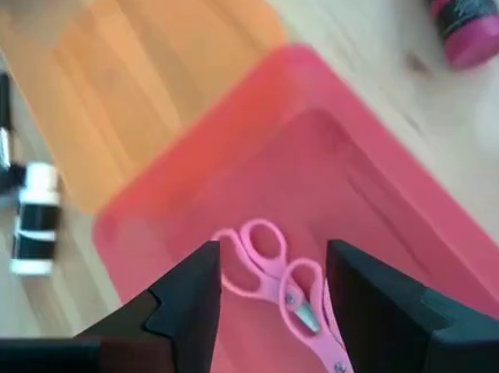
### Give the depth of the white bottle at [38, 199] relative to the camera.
roughly 13 inches

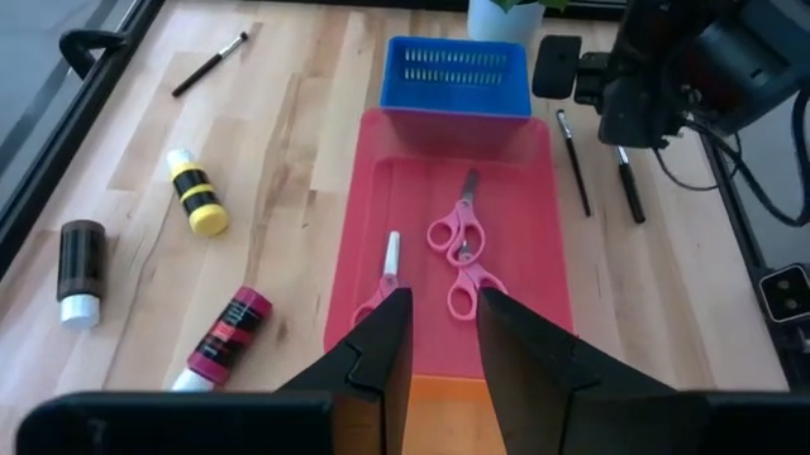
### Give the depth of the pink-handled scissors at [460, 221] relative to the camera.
roughly 16 inches

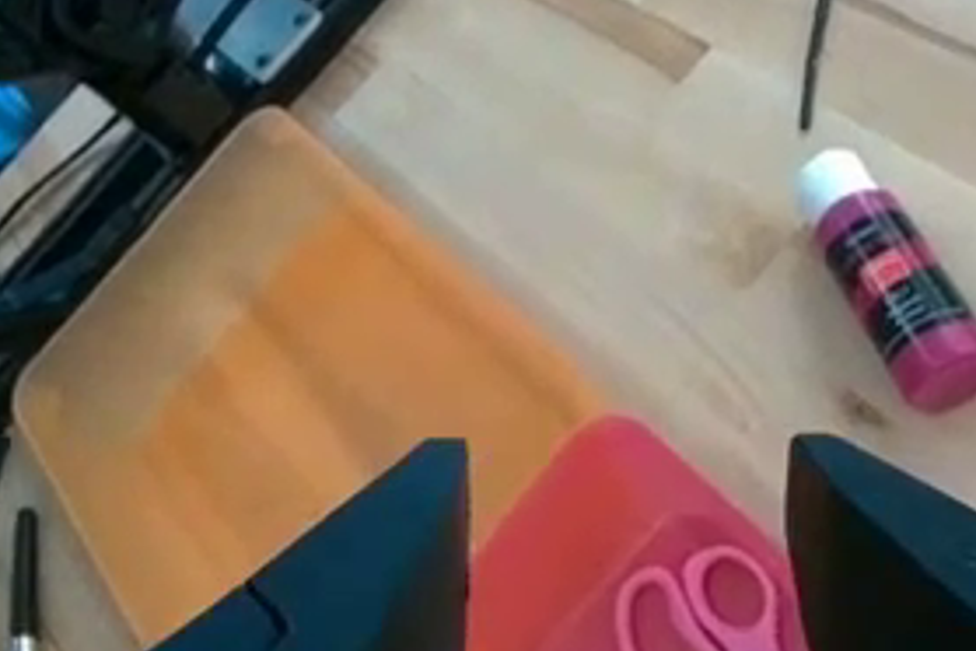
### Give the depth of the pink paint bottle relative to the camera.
roughly 14 inches

